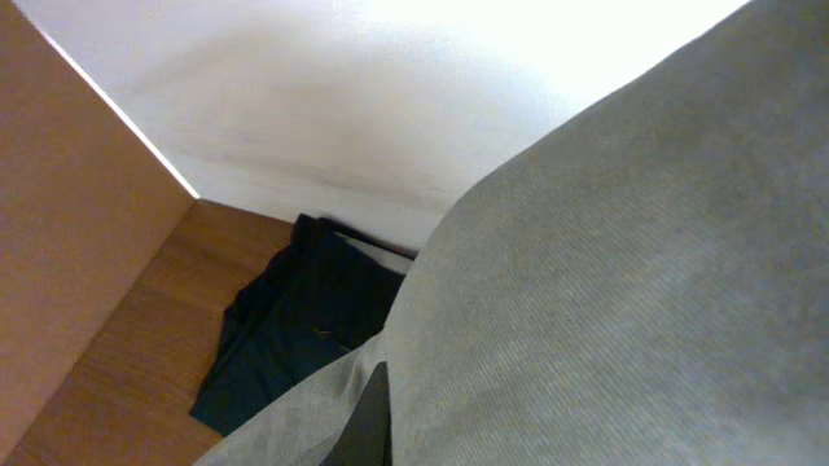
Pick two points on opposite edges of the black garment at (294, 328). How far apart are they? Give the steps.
Actual size ≈ 25.0 cm
Endpoints: (214, 429), (358, 251)
Size in the image = √((358 − 214)² + (429 − 251)²) = 229 px
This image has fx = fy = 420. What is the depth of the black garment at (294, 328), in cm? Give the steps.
Depth = focal length × actual size / size in the image = 420 × 25.0 / 229 = 45.9 cm
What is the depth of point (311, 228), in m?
0.541
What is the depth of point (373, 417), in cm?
6.8
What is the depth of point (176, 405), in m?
0.481
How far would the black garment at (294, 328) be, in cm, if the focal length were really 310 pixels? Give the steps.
Depth = focal length × actual size / size in the image = 310 × 25.0 / 229 = 33.8 cm
